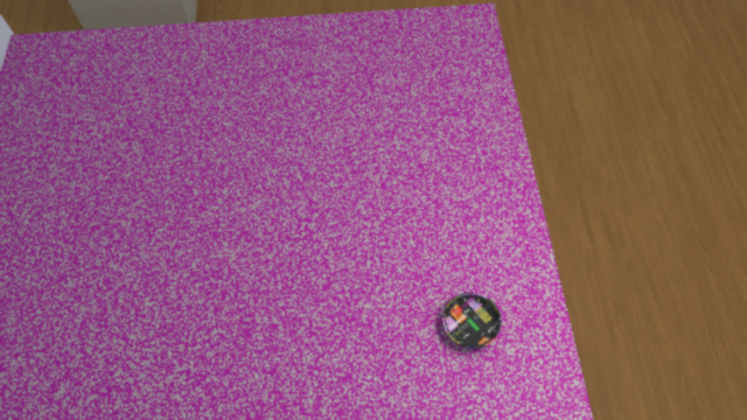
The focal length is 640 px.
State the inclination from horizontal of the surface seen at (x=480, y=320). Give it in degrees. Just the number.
0
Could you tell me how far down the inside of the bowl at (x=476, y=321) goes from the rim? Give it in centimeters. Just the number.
2.1
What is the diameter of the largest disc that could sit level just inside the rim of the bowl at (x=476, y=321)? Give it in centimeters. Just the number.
9.1
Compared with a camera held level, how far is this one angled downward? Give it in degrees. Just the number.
60
